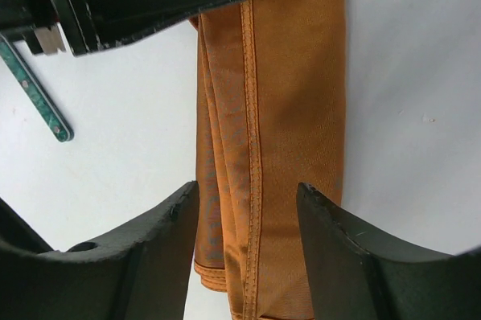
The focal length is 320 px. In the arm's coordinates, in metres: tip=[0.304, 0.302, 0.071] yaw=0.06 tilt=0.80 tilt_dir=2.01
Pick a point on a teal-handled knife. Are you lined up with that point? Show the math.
Teal-handled knife: pixel (7, 51)
Spot straight below the gripper: (271, 171)
Offset right in the image ≈ -0.228 m
Offset up in the image ≈ 0.084 m
Image right, in the arm's axes = (cos(yaw), sin(yaw)) = (cos(0.06), sin(0.06)) = (0.998, 0.060)
Image up, in the arm's axes = (-sin(yaw), cos(yaw)) = (-0.060, 0.998)
Move = offset right × image right + offset up × image up = -0.228 × (0.998, 0.060) + 0.084 × (-0.060, 0.998) = (-0.233, 0.070) m
Target = tip + move = (0.304, 0.302) + (-0.233, 0.070) = (0.071, 0.372) m
Distance to move = √((-0.233)² + 0.070²) = 0.243 m
Lined up (within 0.02 m)? 0.243 ≥ 0.02, so no
